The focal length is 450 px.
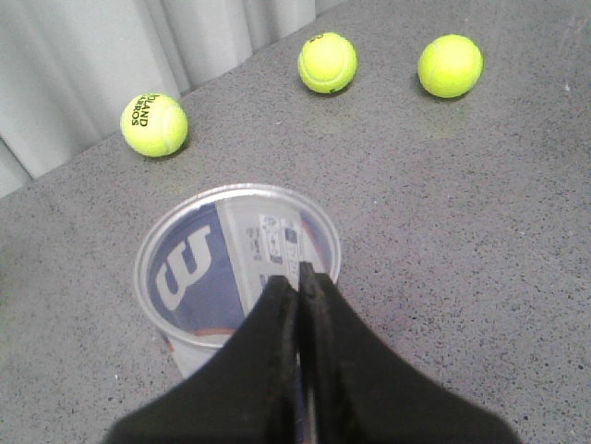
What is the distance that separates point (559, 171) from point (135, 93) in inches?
18.34

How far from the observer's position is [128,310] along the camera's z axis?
15.73 inches

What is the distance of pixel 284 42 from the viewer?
63.6 centimetres

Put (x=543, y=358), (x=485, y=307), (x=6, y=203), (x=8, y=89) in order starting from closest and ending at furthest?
1. (x=543, y=358)
2. (x=485, y=307)
3. (x=8, y=89)
4. (x=6, y=203)

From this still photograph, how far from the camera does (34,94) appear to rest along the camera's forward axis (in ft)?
1.515

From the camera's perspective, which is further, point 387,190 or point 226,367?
point 387,190

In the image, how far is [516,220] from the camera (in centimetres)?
41.2

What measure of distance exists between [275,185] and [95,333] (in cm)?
21.4

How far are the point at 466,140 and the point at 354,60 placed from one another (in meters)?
0.156

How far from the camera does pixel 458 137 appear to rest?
0.485m

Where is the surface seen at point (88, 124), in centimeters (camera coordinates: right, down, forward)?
(-24.4, -9.0, 53.5)

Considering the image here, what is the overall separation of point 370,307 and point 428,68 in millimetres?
275

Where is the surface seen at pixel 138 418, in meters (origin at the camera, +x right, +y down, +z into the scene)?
(-0.020, 0.028, 0.058)

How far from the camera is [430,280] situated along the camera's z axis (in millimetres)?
384

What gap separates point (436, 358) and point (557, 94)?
13.57 inches

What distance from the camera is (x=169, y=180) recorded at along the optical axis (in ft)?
1.614

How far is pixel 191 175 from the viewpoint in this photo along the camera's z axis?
0.493m

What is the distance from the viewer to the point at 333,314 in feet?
0.311

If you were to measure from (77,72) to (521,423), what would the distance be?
1.712 feet

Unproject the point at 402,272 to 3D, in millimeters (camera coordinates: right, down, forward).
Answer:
(91, 61, 392)

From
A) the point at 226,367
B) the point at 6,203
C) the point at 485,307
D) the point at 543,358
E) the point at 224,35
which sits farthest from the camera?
the point at 224,35

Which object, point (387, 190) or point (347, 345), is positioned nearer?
point (347, 345)

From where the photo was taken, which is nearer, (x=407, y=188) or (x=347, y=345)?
(x=347, y=345)
